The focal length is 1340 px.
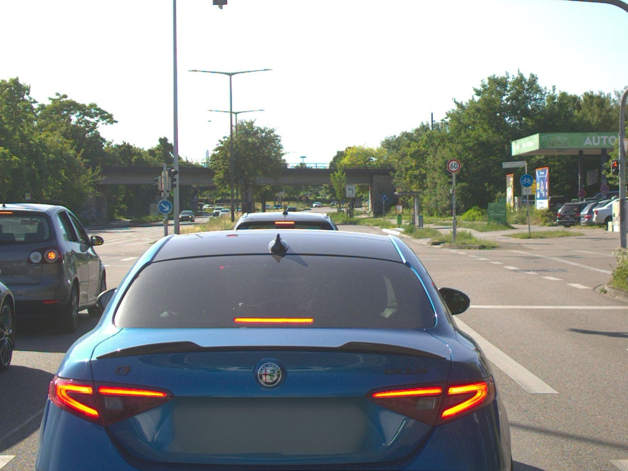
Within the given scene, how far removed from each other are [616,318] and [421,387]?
15.1 m

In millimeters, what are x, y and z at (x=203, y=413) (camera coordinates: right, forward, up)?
(-377, 4614, -605)

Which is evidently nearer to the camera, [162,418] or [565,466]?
[162,418]

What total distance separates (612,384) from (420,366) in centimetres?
774

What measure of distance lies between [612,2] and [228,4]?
7.03m

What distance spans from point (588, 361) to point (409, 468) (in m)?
9.57

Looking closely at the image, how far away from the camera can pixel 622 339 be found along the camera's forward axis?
1624 centimetres

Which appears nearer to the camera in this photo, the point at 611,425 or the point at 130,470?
the point at 130,470

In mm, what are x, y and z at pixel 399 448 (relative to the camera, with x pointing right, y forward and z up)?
(292, 4608, -724)

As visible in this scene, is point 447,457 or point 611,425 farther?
point 611,425

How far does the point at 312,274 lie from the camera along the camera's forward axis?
15.8 ft

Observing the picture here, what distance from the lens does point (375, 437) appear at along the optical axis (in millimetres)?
4643

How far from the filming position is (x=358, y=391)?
4.57 meters

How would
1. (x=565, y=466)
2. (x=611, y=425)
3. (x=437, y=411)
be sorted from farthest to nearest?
(x=611, y=425), (x=565, y=466), (x=437, y=411)

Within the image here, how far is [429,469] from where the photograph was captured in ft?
15.0

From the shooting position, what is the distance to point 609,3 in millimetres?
24514

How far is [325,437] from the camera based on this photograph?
15.1 ft

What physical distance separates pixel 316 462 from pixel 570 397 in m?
6.86

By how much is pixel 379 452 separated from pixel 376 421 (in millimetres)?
111

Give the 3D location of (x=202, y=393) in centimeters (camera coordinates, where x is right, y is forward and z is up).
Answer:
(-38, 457, -53)

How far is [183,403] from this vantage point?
457 cm

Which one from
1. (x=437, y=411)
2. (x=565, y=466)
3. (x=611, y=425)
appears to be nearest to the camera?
(x=437, y=411)

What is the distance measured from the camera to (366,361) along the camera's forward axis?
15.1 ft
